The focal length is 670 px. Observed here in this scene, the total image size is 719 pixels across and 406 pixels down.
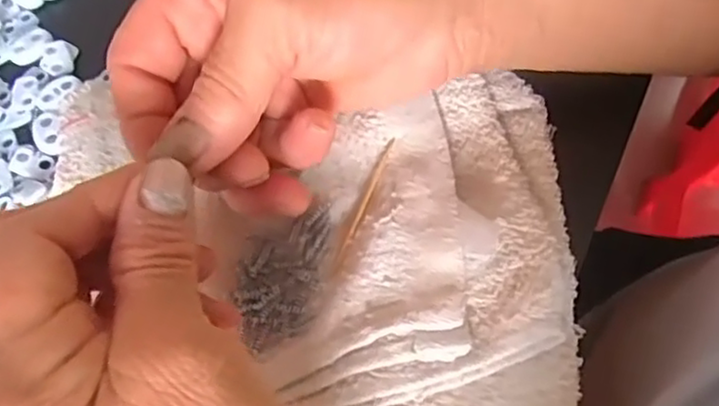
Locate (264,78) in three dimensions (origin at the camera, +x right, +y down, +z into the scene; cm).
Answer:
(-2.9, -3.8, 20.6)

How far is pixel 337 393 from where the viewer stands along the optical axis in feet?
0.79

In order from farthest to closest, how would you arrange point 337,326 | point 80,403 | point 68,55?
point 68,55, point 337,326, point 80,403

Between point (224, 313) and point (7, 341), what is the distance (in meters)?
0.08

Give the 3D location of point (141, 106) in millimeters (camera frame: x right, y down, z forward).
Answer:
(-71, -31, 220)

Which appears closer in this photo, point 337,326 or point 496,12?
point 496,12

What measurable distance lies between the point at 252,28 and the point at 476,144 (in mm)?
122

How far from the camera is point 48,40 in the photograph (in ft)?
1.10

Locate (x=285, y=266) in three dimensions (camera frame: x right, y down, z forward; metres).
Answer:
(-0.029, 0.025, 0.262)

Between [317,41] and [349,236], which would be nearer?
[317,41]

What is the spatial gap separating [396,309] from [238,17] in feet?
0.38

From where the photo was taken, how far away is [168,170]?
19.5 cm

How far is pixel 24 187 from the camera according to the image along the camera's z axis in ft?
0.99

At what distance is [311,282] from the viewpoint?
25.9 cm

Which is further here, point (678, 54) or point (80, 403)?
point (678, 54)

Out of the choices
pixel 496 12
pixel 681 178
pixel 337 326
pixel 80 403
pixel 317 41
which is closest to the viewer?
pixel 80 403

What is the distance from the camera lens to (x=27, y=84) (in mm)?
326

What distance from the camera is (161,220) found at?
0.623ft

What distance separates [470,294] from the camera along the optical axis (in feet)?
0.83

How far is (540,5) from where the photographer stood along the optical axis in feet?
0.75

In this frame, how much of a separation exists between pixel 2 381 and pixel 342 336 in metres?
0.12

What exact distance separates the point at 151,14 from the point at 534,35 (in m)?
0.13
